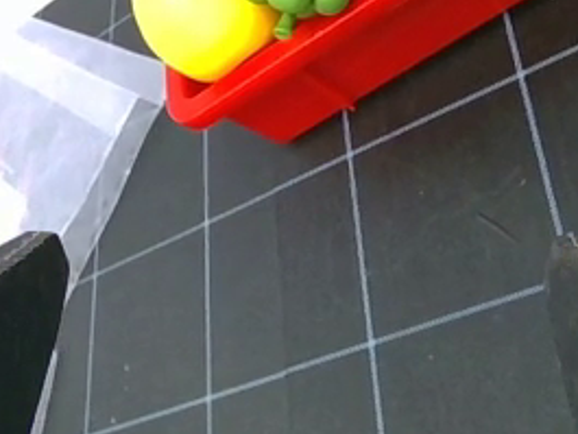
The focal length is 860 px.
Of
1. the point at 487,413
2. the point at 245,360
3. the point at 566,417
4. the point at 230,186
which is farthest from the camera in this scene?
the point at 230,186

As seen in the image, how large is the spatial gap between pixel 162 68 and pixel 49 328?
0.478 meters

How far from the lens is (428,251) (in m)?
0.412

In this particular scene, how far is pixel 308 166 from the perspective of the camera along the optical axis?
484 mm

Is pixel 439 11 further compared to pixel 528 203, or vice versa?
pixel 439 11

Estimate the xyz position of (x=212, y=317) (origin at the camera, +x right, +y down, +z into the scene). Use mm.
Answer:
(-43, 57, 494)

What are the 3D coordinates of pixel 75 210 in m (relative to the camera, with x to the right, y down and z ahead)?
(-0.153, -0.005, 0.621)

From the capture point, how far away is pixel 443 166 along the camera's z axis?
42.3cm

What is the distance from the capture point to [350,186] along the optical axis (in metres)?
0.459

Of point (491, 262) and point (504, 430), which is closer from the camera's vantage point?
point (504, 430)

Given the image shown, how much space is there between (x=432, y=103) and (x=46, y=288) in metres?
0.325

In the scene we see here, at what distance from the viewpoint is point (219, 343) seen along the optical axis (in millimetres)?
484

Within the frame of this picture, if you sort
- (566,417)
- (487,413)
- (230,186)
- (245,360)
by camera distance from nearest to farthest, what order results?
(566,417) < (487,413) < (245,360) < (230,186)

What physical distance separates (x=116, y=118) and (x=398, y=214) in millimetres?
275

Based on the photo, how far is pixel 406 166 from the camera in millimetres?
438

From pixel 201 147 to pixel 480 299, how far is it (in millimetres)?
235

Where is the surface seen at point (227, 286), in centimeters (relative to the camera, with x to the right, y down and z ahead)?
(-3.5, 3.9, 49.5)

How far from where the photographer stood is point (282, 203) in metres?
0.487

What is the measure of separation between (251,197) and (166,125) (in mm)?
113

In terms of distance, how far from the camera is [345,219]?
0.453 meters

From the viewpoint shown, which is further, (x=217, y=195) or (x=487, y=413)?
(x=217, y=195)

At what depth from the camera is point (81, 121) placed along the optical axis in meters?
0.657

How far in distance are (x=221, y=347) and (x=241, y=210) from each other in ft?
0.268
